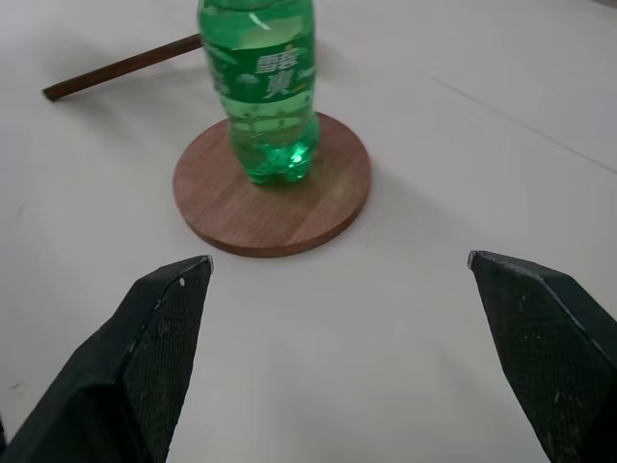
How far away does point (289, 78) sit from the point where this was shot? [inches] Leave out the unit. 7.7
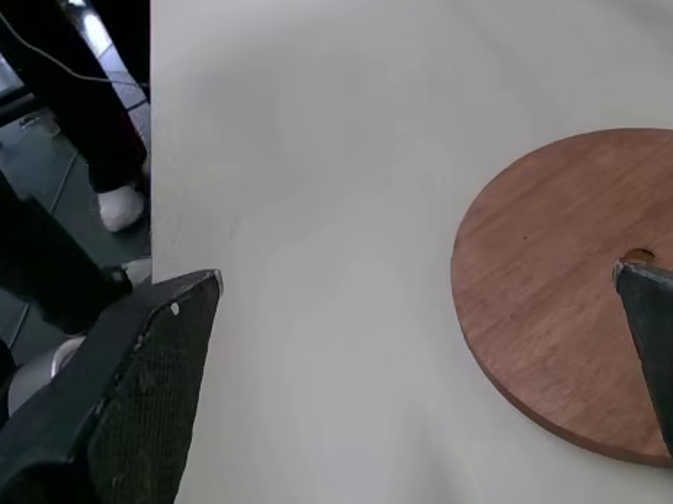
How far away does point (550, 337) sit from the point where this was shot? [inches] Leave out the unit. 8.1
